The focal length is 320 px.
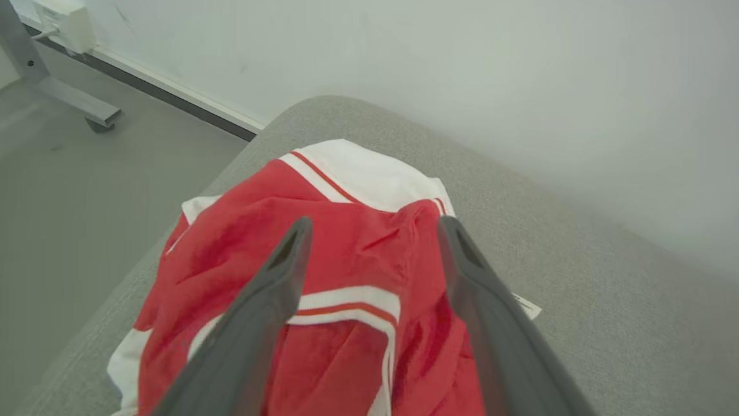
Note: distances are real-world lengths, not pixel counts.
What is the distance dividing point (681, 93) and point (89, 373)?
26.44 inches

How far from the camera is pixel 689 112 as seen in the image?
0.401 meters

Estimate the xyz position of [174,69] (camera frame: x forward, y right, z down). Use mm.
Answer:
(547, -343, -244)

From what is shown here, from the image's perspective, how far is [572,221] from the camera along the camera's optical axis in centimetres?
38.3

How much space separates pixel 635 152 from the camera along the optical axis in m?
0.455

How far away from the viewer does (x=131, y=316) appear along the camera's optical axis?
212mm

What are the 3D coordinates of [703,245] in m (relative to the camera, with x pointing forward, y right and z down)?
(0.529, 0.601, 0.067)

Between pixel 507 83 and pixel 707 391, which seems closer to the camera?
pixel 707 391

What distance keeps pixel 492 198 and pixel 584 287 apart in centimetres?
13.7

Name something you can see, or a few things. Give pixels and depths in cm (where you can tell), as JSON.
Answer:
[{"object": "caster", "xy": [100, 127]}, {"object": "floor", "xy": [36, 198], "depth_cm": 52.8}, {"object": "white box", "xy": [65, 18], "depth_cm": 51.9}, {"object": "garment", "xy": [345, 282]}]

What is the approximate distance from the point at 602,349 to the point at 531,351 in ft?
0.987

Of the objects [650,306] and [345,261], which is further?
[650,306]

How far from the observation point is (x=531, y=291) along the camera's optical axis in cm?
29.9

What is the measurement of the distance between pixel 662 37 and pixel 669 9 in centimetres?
3.0

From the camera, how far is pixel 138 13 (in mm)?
489

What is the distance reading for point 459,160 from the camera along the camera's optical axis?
0.367 meters

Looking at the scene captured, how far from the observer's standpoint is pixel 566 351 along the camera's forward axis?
26.6cm

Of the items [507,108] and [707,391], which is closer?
[707,391]
